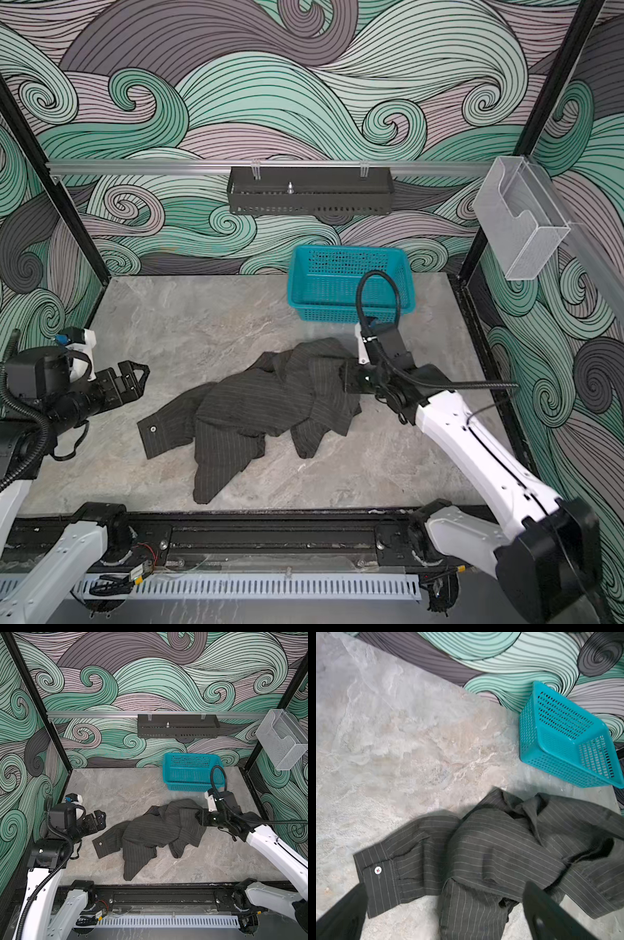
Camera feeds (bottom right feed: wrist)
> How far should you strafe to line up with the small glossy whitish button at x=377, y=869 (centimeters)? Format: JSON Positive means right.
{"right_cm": -11.7}
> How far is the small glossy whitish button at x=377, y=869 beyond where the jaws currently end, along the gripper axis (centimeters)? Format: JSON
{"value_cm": 15.5}
